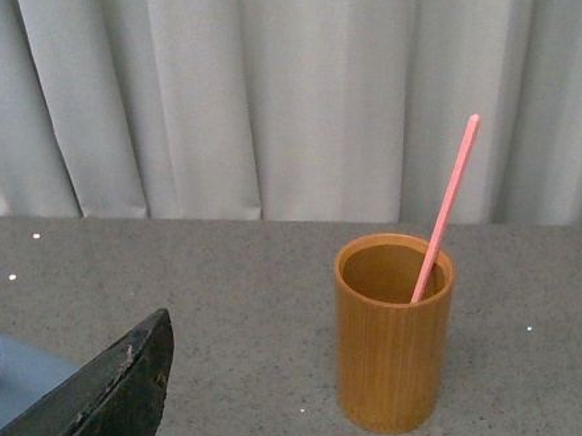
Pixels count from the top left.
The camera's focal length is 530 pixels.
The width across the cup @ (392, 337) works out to 74 millimetres.
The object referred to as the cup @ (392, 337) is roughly 148 millimetres long.
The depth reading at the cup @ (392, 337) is 343 millimetres.
